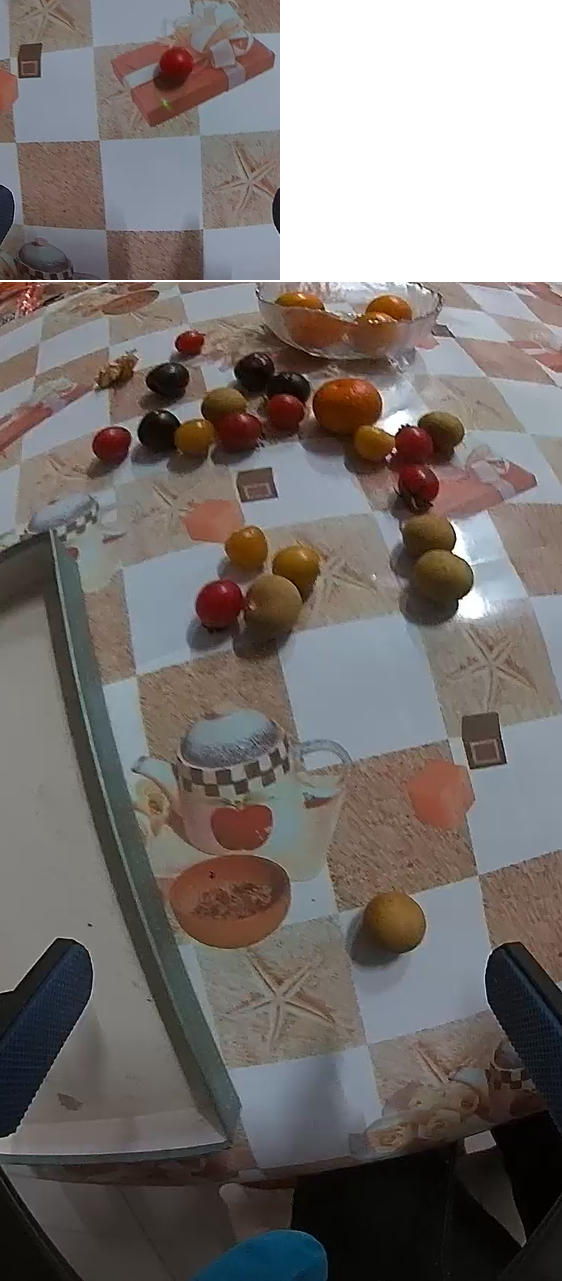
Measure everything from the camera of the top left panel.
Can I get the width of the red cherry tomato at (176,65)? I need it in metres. 0.020
